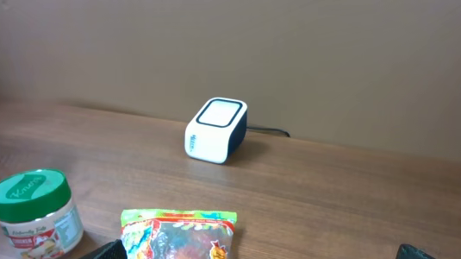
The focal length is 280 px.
**In this photo, which edge of the white barcode scanner faces toward the green-lidded jar: right or left?**
Left.

**Would cropping away the right half of the photo leave the green-lidded jar in it?**
Yes.

